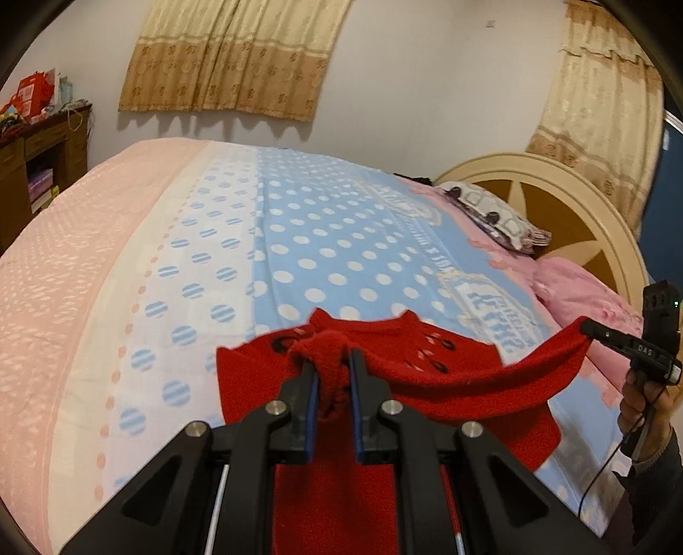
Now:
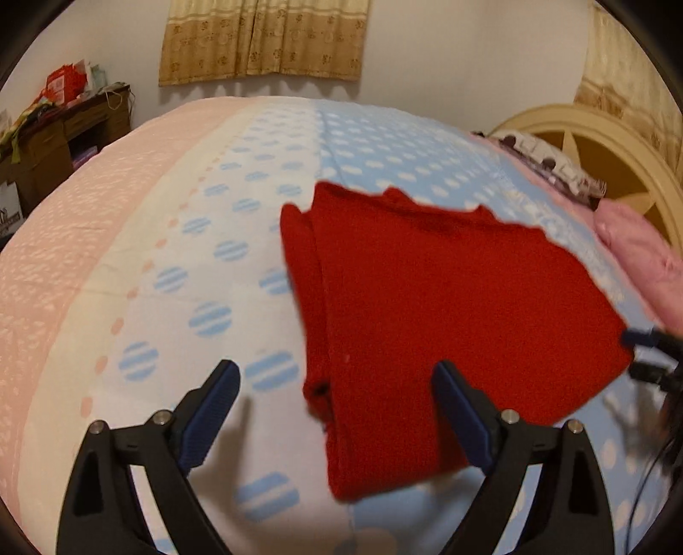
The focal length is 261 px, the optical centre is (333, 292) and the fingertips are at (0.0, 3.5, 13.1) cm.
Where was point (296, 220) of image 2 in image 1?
[228, 361]
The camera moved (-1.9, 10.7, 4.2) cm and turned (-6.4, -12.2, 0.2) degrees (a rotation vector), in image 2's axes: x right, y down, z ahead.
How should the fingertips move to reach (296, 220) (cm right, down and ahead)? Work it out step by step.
In image 1: (228, 361)
Lens distortion: too large to triangulate
Estimated depth ≈ 20.7 cm
Right of the camera ≈ -3.0 cm
Down from the camera ≈ -5.9 cm
Offset = (right, down, depth) − fingertips = (-3.0, -5.9, 20.7) − (0.0, 3.5, 13.1) = (-3.0, -9.4, 7.6) cm
Between the fingers? no
